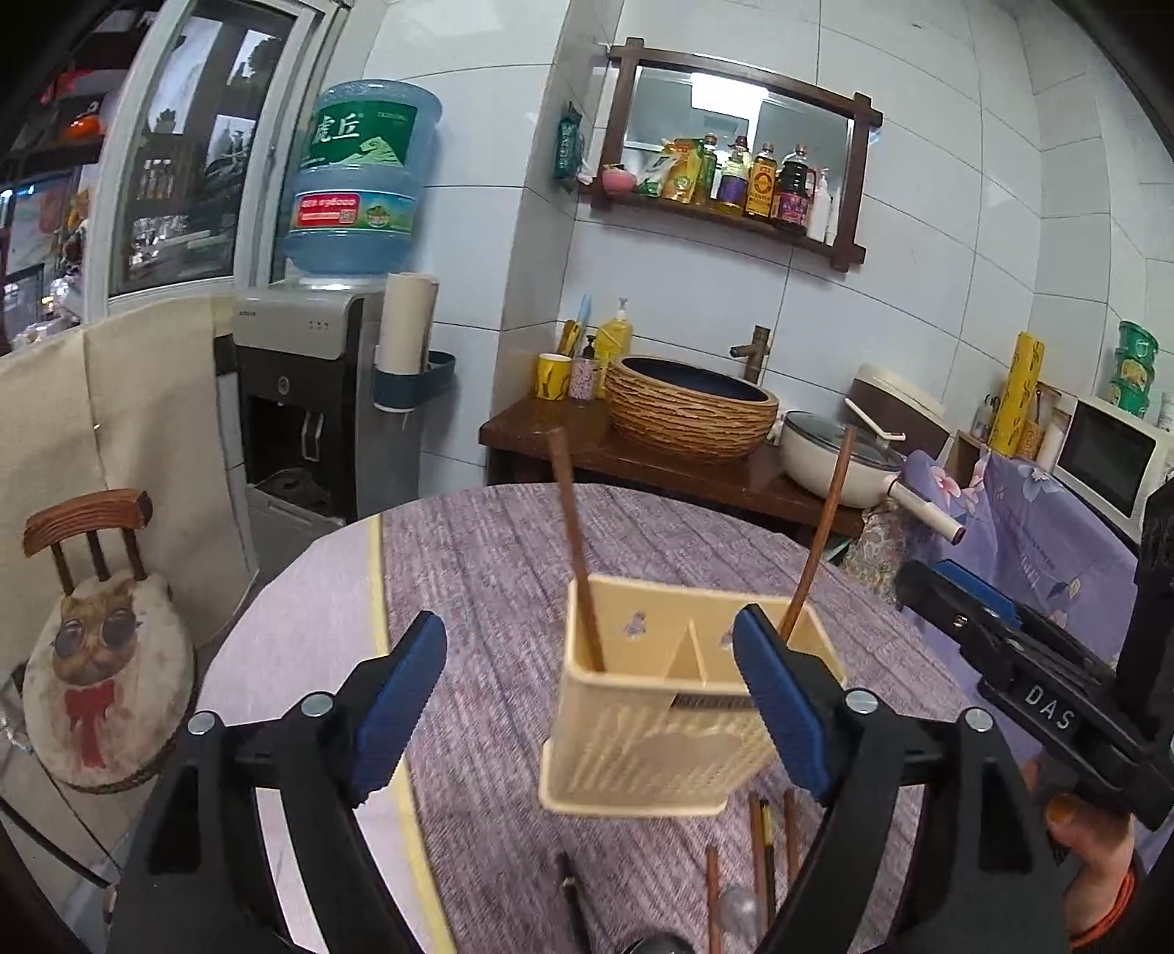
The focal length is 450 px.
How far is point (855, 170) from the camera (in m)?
0.81
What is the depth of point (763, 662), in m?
0.10
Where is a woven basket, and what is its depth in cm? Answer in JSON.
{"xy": [690, 422], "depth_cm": 80.3}
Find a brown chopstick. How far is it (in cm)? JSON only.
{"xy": [585, 607], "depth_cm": 22.3}
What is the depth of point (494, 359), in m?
0.86
